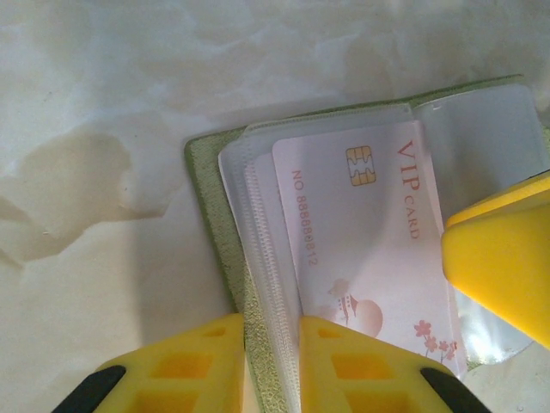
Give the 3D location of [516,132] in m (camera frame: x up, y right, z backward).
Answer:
(0.032, 0.102, -0.138)

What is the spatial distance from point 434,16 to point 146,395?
165 mm

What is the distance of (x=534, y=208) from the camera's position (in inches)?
2.60

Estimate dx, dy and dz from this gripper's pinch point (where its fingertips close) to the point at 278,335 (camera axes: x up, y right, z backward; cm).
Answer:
(-0.3, 0.2, -0.6)

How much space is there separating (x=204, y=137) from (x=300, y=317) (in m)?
0.059

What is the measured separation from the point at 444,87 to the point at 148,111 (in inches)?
4.58

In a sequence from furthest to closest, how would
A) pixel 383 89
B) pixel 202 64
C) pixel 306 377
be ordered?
pixel 383 89 > pixel 202 64 > pixel 306 377

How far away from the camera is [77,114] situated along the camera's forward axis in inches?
3.42

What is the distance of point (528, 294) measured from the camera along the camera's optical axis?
6.9cm

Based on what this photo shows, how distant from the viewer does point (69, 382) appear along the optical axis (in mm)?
81

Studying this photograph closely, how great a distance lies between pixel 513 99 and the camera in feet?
0.458

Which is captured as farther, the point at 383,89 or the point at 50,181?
the point at 383,89

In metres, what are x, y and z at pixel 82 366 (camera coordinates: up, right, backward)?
(-0.039, -0.046, -0.083)

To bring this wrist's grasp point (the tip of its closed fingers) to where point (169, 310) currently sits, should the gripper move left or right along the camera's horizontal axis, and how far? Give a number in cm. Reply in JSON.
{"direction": "left", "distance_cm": 2.8}

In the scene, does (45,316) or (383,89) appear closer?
(45,316)

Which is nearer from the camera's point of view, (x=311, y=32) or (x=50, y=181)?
(x=50, y=181)

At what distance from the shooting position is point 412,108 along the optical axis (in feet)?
0.415

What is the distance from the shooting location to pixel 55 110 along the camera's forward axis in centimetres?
8.5

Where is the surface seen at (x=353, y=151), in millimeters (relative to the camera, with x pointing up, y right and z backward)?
(18, 27, -106)

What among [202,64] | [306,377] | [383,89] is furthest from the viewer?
[383,89]

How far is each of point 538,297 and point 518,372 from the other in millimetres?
101

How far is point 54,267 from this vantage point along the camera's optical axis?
0.269ft

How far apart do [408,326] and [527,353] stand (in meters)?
0.077

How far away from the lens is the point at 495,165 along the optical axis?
0.439 feet

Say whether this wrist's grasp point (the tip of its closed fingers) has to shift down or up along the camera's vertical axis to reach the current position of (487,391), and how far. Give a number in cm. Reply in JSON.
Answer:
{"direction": "down", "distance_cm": 3.8}

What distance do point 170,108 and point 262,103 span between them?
0.093 feet

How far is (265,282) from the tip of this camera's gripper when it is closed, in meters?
0.014
